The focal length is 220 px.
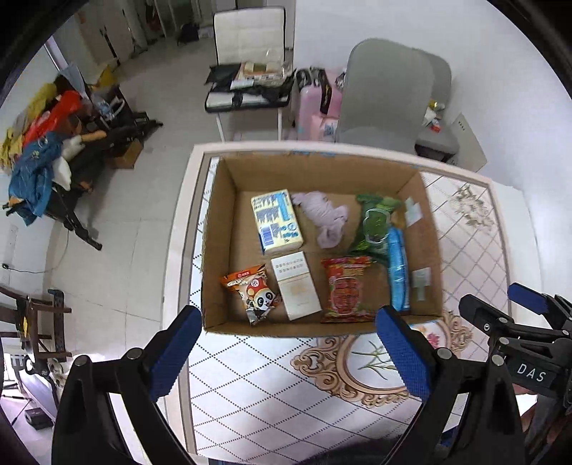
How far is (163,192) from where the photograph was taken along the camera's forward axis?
1237mm

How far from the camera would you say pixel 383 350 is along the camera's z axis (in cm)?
33.9

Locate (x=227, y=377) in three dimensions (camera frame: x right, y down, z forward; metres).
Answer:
(-0.106, 0.235, 0.322)

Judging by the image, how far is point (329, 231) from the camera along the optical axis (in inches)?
14.18

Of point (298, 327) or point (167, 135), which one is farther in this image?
point (167, 135)

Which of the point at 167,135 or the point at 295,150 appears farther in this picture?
the point at 167,135

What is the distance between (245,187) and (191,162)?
0.556 ft

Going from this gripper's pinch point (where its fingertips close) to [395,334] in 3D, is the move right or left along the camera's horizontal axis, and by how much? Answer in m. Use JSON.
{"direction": "right", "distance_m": 0.050}

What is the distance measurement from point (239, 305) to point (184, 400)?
0.230 metres

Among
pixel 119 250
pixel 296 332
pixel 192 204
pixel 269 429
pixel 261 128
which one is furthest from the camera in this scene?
pixel 261 128

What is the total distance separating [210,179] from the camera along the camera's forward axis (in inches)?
17.09

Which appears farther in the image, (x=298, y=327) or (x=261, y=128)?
(x=261, y=128)

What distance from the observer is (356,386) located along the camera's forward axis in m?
0.320

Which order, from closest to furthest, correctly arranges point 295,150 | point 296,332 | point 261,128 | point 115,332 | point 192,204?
point 296,332
point 192,204
point 295,150
point 115,332
point 261,128

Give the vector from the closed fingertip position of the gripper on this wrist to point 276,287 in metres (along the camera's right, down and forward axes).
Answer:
(-0.019, 0.038, 0.230)

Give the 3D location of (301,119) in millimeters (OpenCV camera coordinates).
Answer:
(71, -657, 1031)

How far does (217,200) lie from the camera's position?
1.028 ft

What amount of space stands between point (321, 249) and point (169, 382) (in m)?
0.338

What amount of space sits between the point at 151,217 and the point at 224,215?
1.135 m

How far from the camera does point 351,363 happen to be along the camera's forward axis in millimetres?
333

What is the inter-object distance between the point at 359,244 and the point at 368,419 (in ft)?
1.119

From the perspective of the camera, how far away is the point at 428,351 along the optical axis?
0.221ft

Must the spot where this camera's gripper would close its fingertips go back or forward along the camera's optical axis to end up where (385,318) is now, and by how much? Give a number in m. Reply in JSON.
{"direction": "back", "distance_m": 0.032}

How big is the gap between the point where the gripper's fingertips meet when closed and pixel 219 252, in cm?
22.2

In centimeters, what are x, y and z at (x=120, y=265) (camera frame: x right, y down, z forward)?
(-106.1, 14.2, 109.1)

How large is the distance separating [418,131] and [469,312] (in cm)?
99.7

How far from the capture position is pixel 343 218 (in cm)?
35.7
